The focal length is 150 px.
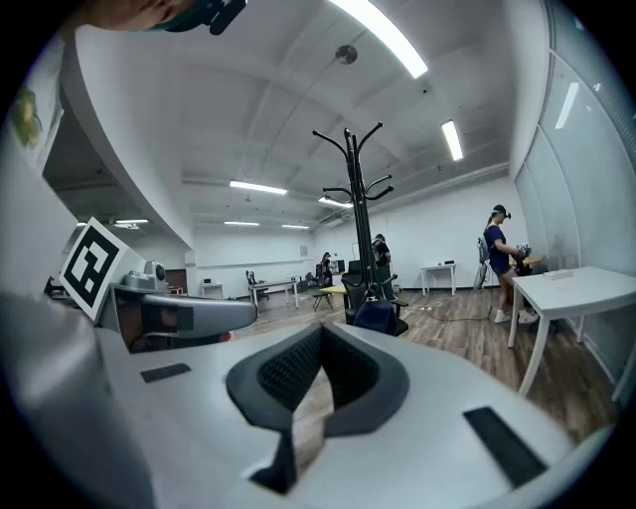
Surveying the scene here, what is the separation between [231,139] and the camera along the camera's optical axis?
235.5cm

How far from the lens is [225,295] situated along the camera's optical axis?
17.010 feet

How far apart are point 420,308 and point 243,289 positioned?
5.944m

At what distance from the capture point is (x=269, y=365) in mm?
55

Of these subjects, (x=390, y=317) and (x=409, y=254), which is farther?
(x=409, y=254)

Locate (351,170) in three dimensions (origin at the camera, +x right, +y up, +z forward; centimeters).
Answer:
(12.5, 32.7, 56.9)

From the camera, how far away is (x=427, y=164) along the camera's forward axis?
10.645ft

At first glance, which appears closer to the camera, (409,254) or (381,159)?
(381,159)

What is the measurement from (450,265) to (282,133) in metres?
4.817

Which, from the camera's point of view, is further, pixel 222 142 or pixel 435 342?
pixel 222 142

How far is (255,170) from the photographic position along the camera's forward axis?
3390mm

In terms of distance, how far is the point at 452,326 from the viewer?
1650 millimetres

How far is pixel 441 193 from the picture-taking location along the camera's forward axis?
328.5 centimetres

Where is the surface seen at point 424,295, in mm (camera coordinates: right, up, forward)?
(2753, -1224, 3406)

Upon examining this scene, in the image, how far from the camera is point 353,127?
98.40 inches

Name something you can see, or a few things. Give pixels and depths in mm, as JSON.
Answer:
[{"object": "stand", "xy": [354, 198], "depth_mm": 564}, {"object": "bag", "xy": [376, 315], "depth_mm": 416}]

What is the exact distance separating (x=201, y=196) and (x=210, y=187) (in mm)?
641

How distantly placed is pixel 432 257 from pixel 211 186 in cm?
650.4
